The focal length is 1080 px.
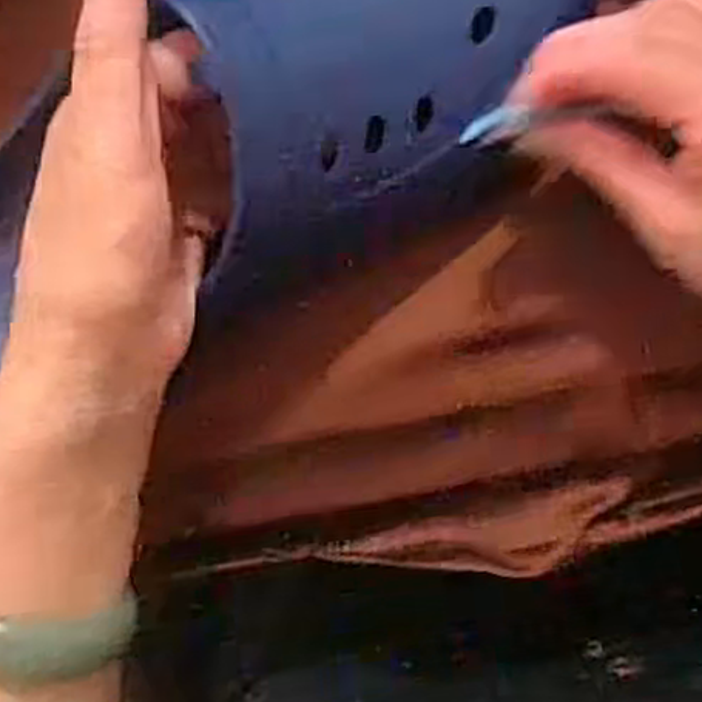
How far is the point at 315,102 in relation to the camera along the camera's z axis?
0.325 m

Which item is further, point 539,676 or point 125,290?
point 539,676

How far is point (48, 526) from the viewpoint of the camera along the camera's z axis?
327 millimetres

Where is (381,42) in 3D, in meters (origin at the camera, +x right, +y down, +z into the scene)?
(0.009, -0.096, 0.331)

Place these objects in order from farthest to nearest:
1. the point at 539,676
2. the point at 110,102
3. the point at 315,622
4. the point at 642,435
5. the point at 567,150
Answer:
the point at 315,622 → the point at 539,676 → the point at 642,435 → the point at 567,150 → the point at 110,102

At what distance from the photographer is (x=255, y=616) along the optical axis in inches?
18.97

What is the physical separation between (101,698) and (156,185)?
0.521ft

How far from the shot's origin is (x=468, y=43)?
340 millimetres

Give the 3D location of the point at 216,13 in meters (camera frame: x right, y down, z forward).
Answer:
(-0.039, -0.097, 0.308)

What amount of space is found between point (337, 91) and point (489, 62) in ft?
0.174

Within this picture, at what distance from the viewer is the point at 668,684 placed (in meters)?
0.398

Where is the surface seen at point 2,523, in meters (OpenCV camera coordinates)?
(-0.097, 0.048, 0.321)

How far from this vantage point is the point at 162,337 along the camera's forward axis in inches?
12.71

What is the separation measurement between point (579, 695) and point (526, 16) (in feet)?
0.817

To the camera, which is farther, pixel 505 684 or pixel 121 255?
pixel 505 684

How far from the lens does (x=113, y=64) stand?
29.1 cm

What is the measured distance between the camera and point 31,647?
0.337 m

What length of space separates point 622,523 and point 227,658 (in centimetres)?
19.0

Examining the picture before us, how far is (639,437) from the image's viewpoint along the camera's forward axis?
14.56 inches

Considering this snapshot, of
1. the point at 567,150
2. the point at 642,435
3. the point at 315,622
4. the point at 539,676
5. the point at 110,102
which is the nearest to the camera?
the point at 110,102

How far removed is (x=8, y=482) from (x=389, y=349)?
131 mm

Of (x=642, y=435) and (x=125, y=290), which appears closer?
(x=125, y=290)

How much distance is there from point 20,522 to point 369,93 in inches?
6.36
